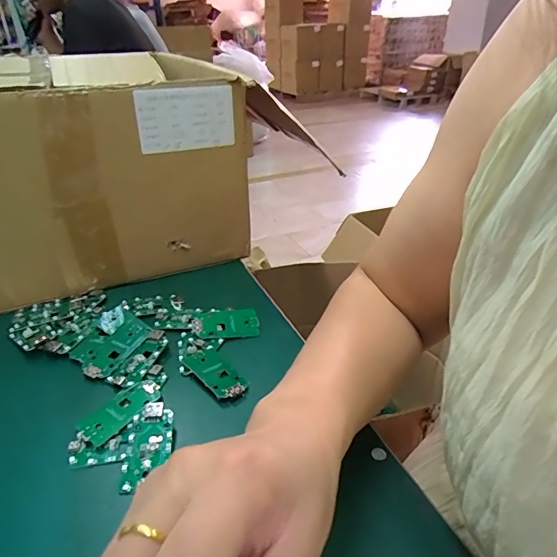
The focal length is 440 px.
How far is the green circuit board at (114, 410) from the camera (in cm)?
33.6
